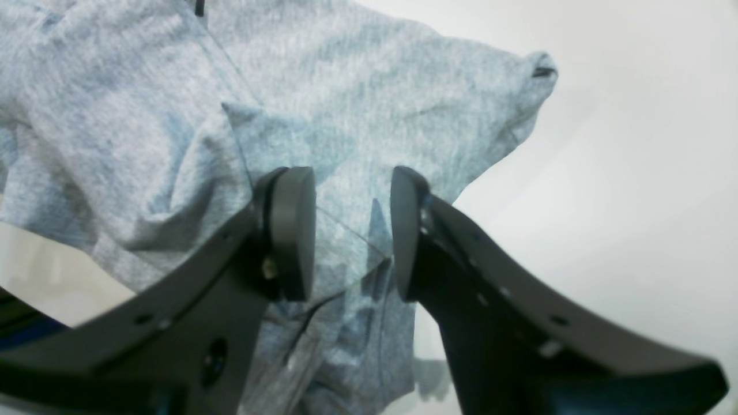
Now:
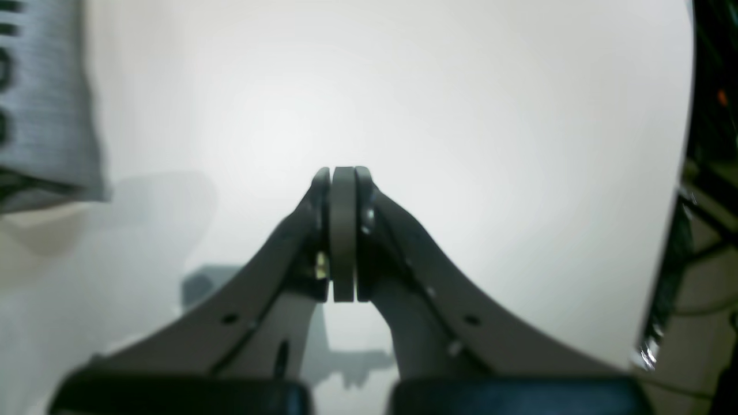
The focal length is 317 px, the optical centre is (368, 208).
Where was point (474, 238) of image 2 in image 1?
[683, 167]
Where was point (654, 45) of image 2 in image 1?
out of view
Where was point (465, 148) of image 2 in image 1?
[677, 54]
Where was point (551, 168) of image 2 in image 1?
out of view
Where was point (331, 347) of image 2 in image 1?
hidden
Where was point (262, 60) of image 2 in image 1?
out of view
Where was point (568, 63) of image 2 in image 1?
out of view
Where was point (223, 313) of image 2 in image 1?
on the gripper
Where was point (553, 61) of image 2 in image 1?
out of view
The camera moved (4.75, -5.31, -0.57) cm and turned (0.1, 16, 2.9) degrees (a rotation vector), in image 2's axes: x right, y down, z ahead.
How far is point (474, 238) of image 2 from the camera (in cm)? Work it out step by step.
Same point in image 1: (683, 167)
Lens distortion: small
With the camera's turn undone = (683, 167) rotated by (-0.1, -16, -2.9) degrees = (541, 164)
Shift in y = 164 - 238 = -74 px
Pixels from centre = 164 - 208 = -44 px
Depth = (focal length · move down - pixels from centre · move ahead) / shift = (317 · (-5.31) - (-44) · (-0.57)) / (-74) = (-1683.27 - 25.08) / (-74) = -1708.35 / (-74) = 23.1 cm
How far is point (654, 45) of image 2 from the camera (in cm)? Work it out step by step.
Same point in image 1: out of view, so can't triangulate
Estimated depth ≈ 28.6 cm
